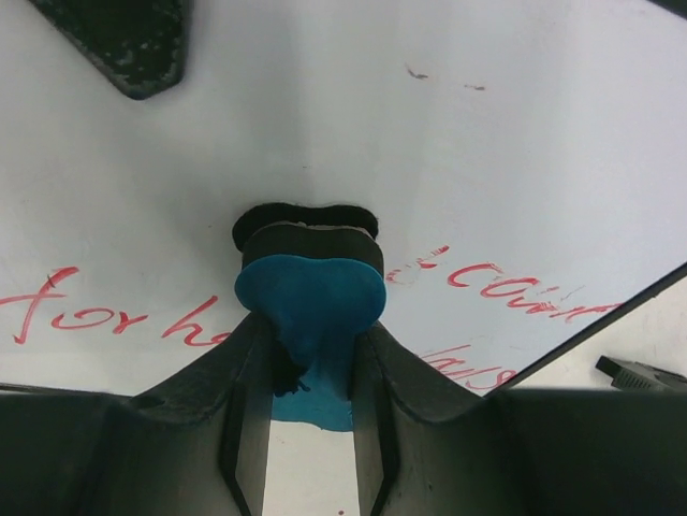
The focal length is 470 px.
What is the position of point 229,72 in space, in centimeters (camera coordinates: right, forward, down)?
(-2.2, 9.0, -3.6)

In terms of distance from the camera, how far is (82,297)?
5.34 inches

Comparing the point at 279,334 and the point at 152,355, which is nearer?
the point at 279,334

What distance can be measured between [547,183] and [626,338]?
0.688 feet

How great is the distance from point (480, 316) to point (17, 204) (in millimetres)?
142

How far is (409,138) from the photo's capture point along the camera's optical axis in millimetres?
106

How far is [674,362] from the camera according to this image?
0.30 m

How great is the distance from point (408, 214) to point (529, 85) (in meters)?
0.04

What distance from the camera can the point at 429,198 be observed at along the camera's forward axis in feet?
0.40

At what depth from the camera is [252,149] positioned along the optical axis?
104 mm

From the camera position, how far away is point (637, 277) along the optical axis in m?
0.15

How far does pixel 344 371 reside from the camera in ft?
0.42

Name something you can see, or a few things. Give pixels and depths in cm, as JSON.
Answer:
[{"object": "blue eraser", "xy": [309, 296], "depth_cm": 11.3}]

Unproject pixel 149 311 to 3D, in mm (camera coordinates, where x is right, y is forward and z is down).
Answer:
(-61, 145, 17)

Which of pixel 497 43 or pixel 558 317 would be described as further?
pixel 558 317

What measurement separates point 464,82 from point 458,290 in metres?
0.07

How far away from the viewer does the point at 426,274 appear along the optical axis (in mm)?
144

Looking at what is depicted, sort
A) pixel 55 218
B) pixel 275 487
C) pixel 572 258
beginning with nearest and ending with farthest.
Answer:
pixel 55 218 < pixel 572 258 < pixel 275 487
